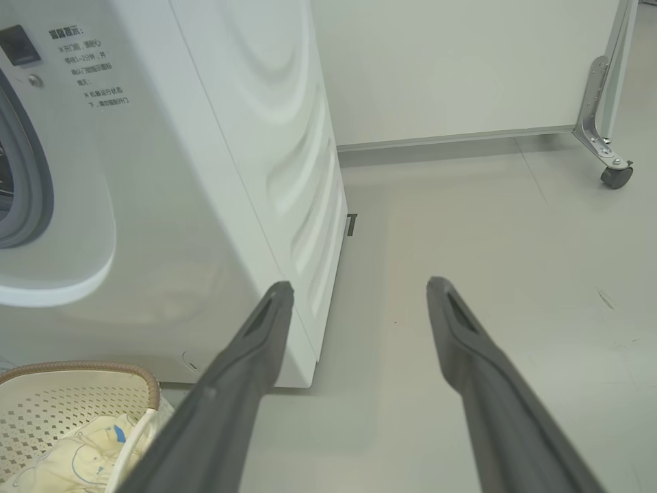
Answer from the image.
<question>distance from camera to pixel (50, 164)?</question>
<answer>11.4 in.</answer>
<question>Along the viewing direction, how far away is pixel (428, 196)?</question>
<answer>Roughly 31.3 in from the viewpoint.</answer>
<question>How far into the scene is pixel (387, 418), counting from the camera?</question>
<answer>Maybe 17.7 in.</answer>
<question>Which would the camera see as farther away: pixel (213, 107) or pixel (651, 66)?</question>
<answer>I think pixel (651, 66).</answer>
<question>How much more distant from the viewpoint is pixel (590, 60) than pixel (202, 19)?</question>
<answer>16.9 in farther.</answer>
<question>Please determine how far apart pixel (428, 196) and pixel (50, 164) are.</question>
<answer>Approximately 27.0 in.</answer>
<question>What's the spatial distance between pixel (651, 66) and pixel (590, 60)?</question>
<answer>About 31.8 in apart.</answer>
